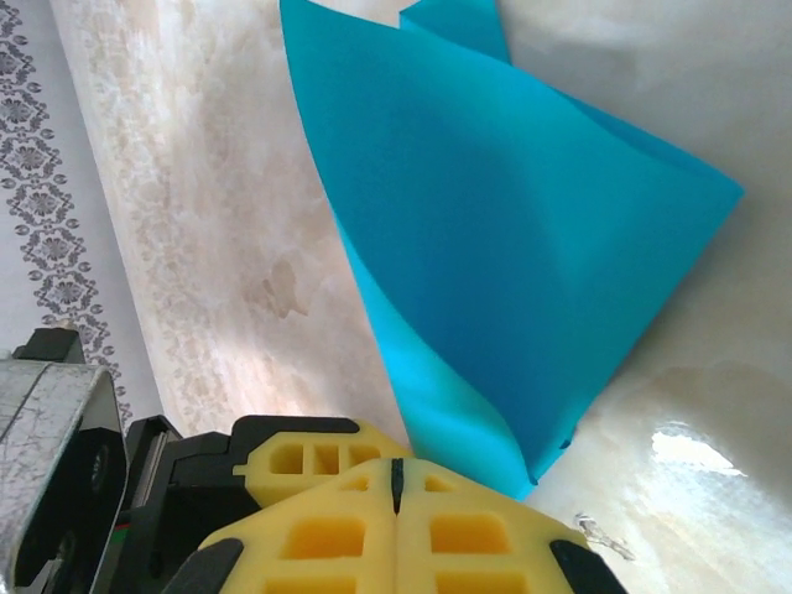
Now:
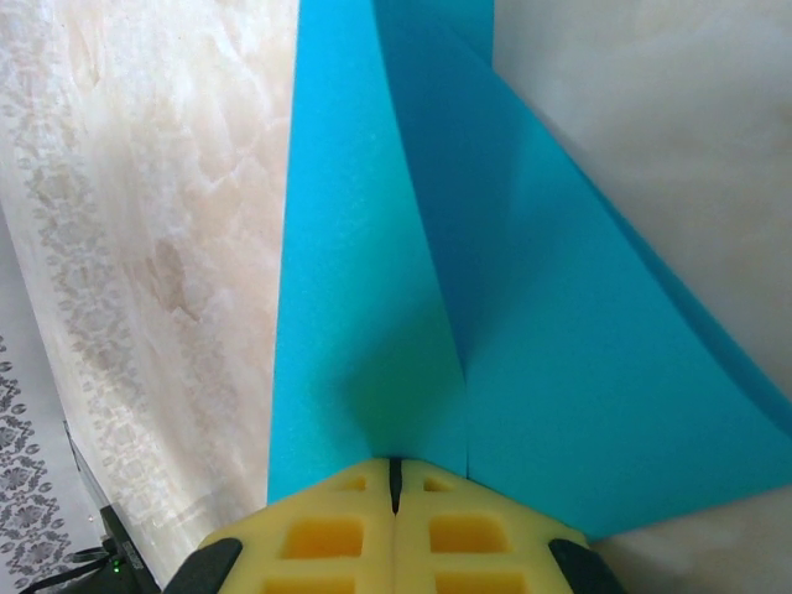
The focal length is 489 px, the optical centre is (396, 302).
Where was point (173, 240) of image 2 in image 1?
[286, 255]
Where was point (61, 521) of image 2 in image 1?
hidden
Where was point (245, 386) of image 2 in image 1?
[347, 354]
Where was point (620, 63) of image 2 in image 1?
[545, 49]
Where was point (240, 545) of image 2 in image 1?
on the gripper
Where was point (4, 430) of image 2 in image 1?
hidden
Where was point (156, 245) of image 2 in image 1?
[272, 266]
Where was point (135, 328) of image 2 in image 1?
[252, 347]
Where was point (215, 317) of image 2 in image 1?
[321, 305]
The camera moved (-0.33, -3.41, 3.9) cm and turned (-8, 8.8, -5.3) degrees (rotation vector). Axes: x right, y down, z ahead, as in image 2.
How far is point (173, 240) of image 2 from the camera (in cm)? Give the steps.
In image 1: (286, 255)
Lens distortion: small
Corrected for the turn = (286, 255) rotated by (8, -8.8, 5.3) degrees = (208, 166)
Shift in y = 166 − 240 = -74 px
Pixels from centre = 166 − 302 = -136 px
Depth = (focal length × move down − pixels from centre × move ahead) ÷ shift = (489 × (-3.41) − (-136) × 3.9) ÷ (-74) = (-1667.49 − (-530.4)) ÷ (-74) = -1137.09 ÷ (-74) = 15.4 cm
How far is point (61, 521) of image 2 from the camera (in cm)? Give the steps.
In image 1: hidden, so can't triangulate
Depth by eye ≈ 66.8 cm
